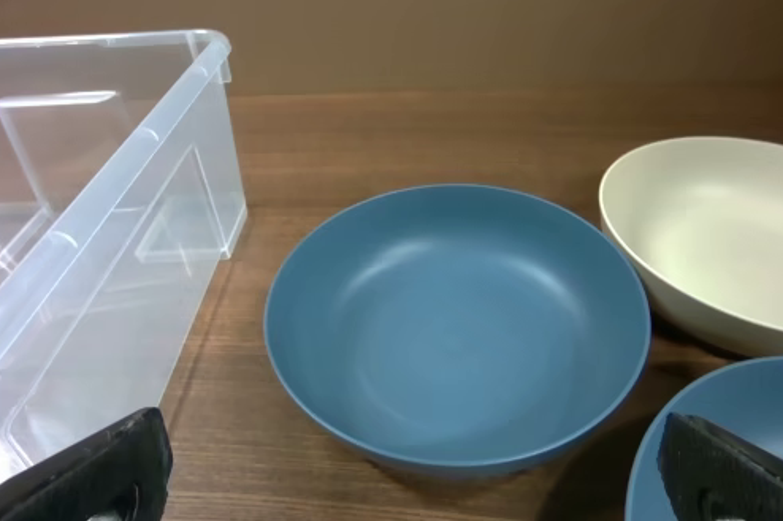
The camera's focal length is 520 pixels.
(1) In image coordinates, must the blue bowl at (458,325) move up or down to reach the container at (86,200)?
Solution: up
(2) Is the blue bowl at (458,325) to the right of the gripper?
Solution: yes
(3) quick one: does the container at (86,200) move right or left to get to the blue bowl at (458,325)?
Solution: right
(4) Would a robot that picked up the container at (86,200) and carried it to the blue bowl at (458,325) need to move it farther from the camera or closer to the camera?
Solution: farther
